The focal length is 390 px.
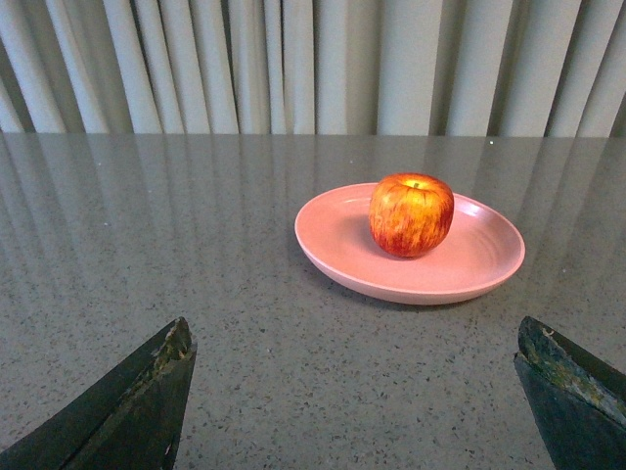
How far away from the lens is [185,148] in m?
0.636

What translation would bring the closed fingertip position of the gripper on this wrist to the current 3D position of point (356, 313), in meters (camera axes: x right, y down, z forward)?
(0.023, 0.031, 0.180)

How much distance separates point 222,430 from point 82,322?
142 mm

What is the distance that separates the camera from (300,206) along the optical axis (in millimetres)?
446

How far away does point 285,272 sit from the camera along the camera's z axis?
32.7 centimetres

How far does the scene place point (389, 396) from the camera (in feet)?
0.720

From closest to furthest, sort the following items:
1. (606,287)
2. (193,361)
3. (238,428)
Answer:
(193,361) → (238,428) → (606,287)

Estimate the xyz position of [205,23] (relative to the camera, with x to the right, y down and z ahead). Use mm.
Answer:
(-170, -346, 617)

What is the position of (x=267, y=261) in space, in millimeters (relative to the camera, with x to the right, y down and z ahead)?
(-40, 19, 342)

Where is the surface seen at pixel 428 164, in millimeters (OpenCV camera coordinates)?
(173, -112, 580)

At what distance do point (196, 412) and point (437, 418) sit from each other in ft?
0.426

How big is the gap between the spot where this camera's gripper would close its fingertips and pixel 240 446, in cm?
13.1

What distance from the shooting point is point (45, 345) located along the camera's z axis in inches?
10.00

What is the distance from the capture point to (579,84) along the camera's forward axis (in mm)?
662

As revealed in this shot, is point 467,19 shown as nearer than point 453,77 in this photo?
Yes

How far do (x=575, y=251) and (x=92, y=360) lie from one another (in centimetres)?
41.0

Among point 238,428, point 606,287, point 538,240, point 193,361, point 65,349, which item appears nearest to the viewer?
point 193,361

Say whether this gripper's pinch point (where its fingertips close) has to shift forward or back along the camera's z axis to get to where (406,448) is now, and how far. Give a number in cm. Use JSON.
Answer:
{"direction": "forward", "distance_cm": 9.1}

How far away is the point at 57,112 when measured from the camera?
28.16 inches

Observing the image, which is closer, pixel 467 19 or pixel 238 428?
pixel 238 428

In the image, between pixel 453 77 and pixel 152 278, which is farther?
pixel 453 77

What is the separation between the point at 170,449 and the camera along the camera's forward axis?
0.298 ft

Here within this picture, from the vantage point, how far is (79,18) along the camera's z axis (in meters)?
0.630

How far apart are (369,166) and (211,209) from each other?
0.816ft

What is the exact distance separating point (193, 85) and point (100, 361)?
0.554 meters

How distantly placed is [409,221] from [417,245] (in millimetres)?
22

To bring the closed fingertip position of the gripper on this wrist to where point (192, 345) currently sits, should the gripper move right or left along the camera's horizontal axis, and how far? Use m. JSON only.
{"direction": "left", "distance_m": 0.040}
